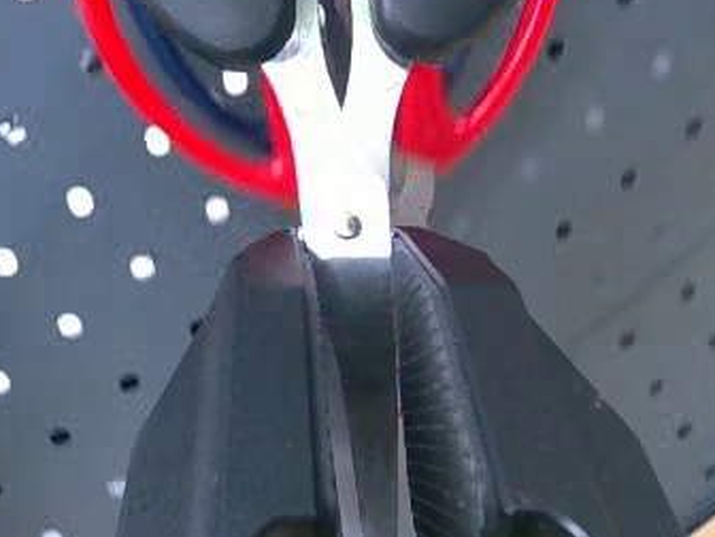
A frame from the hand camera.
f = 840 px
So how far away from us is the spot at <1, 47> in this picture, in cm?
15.9cm.
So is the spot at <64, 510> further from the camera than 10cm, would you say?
Yes.
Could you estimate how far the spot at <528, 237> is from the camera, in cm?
23.3cm.
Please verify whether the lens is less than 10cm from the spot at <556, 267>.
No.
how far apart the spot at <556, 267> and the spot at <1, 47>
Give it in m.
0.157m.
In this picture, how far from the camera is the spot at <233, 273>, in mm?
88mm.
